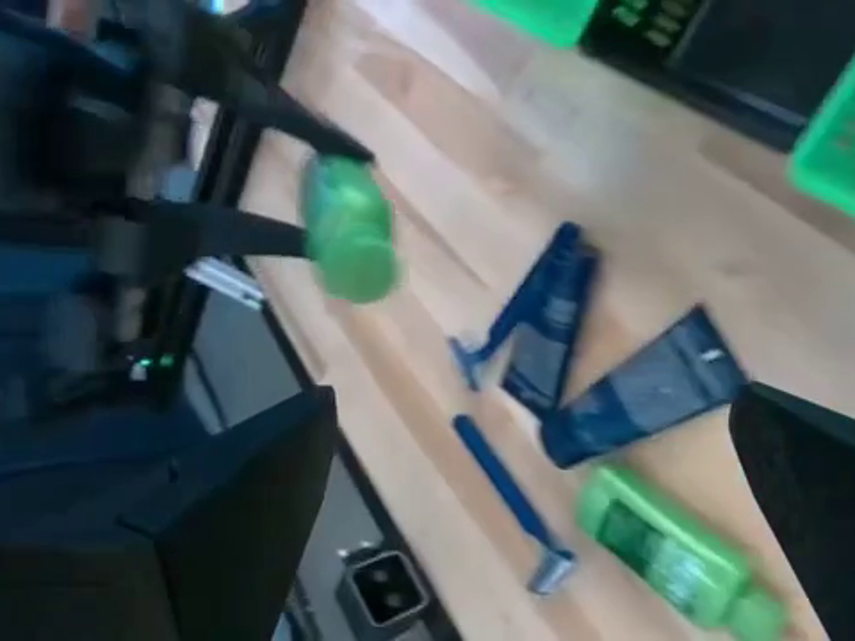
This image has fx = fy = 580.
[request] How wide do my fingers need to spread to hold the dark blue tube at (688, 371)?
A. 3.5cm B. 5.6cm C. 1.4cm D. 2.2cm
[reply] A
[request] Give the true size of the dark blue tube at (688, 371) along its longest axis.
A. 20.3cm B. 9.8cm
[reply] B
